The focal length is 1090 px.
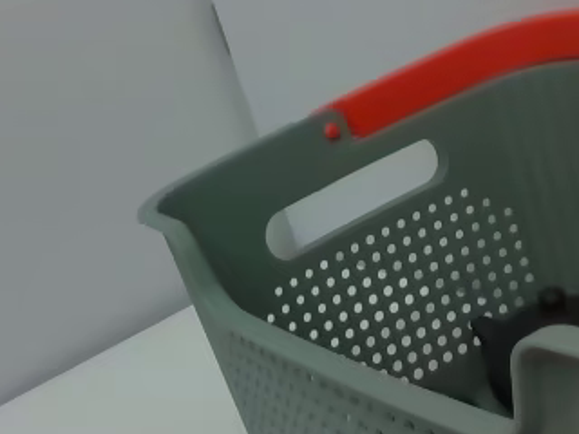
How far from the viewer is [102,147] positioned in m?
0.912

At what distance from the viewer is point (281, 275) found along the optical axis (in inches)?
22.73

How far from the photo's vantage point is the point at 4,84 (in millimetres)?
865

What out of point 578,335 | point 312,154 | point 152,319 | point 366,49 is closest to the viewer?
point 578,335

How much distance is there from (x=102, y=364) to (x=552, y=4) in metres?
0.469

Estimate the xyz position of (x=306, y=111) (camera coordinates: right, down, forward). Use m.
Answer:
(0.014, -0.085, 0.883)

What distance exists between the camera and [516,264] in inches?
25.28

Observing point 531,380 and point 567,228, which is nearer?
point 531,380

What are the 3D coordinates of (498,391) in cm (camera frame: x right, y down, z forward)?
(11.2, 9.5, 60.9)

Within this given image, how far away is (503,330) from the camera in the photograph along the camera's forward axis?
0.609 m

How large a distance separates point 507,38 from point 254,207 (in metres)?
0.170

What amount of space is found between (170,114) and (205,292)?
49.1 cm

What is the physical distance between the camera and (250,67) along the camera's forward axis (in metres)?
0.926

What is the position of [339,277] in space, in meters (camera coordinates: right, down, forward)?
(0.027, 0.033, 0.596)

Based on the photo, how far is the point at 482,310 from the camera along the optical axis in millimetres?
638

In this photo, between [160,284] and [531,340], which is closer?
[531,340]

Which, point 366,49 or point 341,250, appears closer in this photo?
point 341,250

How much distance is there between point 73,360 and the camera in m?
0.927

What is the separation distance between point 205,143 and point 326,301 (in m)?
0.390

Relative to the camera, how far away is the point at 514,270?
0.642 m

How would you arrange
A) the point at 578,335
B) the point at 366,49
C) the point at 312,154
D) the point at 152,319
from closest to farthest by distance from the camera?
the point at 578,335
the point at 312,154
the point at 366,49
the point at 152,319

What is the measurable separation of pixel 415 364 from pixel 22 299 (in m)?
0.404

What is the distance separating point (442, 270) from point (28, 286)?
412mm
